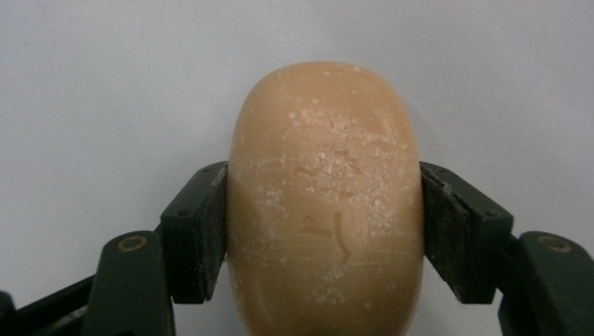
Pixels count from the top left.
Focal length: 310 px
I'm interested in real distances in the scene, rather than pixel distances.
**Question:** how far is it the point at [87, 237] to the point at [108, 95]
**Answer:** ~2.3 inches

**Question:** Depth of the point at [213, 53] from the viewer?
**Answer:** ~5.0 inches

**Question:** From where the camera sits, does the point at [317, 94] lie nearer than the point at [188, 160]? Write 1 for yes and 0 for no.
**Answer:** 1

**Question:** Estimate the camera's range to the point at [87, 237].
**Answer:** ~4.7 inches

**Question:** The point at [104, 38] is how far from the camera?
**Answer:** ~5.1 inches

